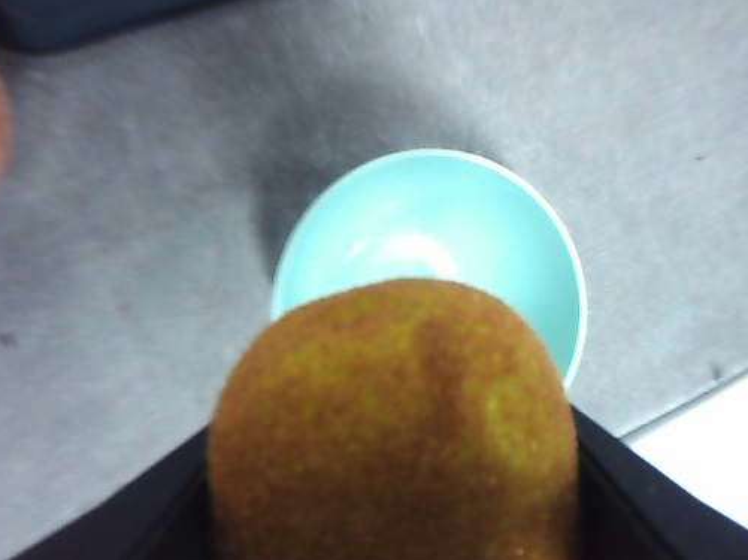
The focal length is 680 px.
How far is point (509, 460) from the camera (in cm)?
8.2
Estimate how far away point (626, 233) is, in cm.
32.8
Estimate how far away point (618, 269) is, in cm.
32.7
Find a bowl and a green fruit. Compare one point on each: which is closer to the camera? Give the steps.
Bowl: pixel (417, 212), depth ≈ 28.8 cm
Green fruit: pixel (391, 447), depth ≈ 8.1 cm
Compare the depths: 8.1 < 28.8
Closer: green fruit
